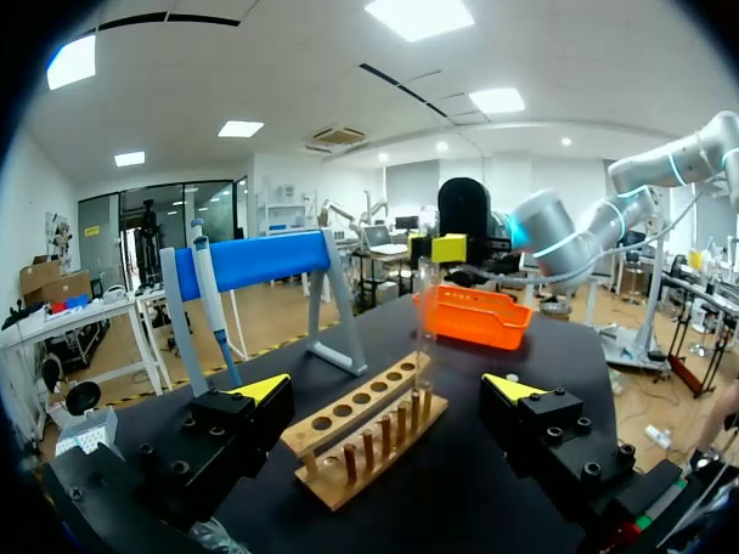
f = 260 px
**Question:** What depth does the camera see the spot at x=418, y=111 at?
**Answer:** Its depth is about 2.97 metres.

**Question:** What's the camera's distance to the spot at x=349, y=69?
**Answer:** Approximately 1.93 metres.

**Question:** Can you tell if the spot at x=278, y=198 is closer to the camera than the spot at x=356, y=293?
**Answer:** No.

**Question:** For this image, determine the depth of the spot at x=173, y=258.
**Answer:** The depth is 0.26 metres.

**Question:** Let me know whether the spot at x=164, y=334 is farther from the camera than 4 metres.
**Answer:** No.

